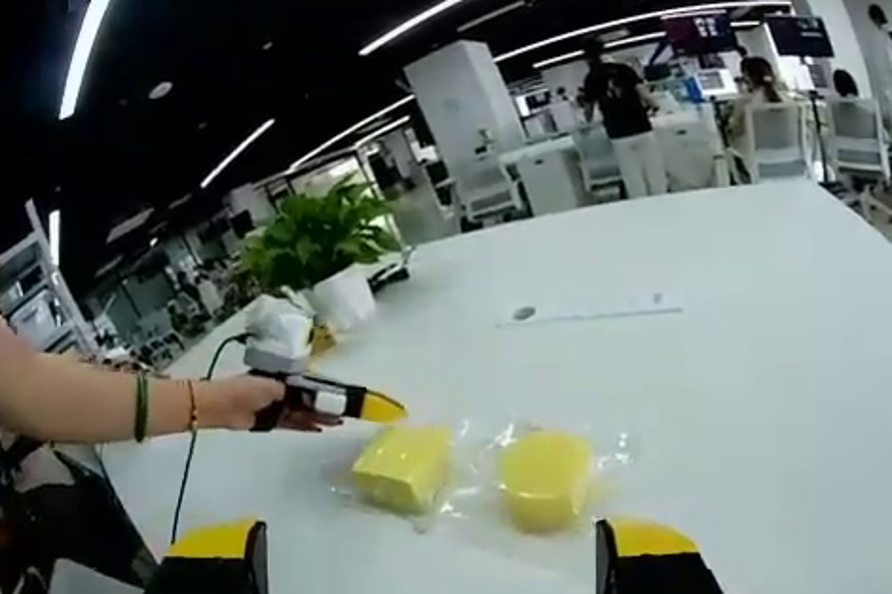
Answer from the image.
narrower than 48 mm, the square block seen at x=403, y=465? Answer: No.
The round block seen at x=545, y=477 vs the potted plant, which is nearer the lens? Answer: round block
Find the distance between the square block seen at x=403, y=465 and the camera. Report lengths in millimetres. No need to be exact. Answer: 374
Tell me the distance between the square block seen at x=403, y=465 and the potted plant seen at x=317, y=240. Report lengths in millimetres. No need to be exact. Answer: 602
